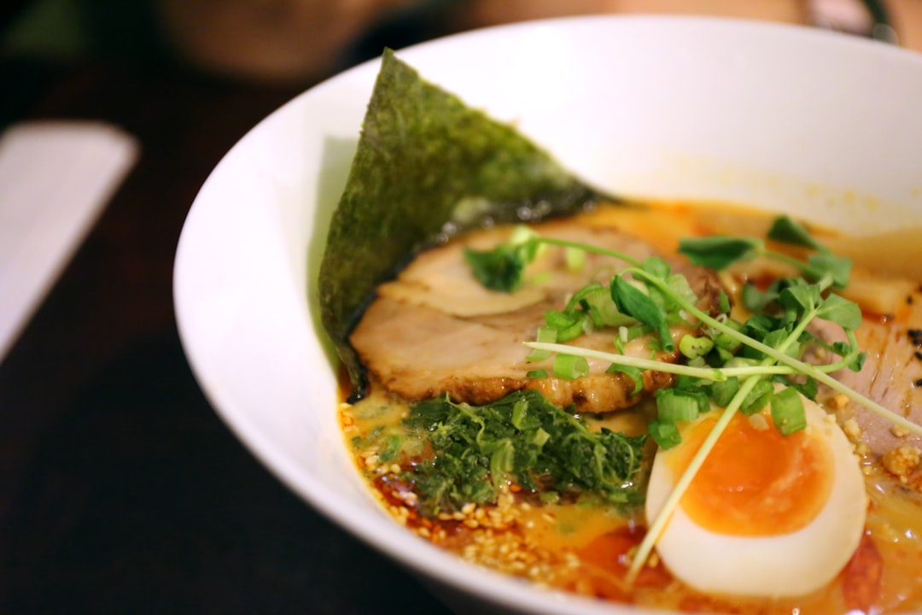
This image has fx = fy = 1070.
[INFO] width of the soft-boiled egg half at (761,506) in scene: 4.1cm.
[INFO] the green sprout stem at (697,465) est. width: 0.2cm.
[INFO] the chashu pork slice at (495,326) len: 8.5cm.
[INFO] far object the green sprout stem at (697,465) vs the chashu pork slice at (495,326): The chashu pork slice.
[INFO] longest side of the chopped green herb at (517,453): 4.8cm.
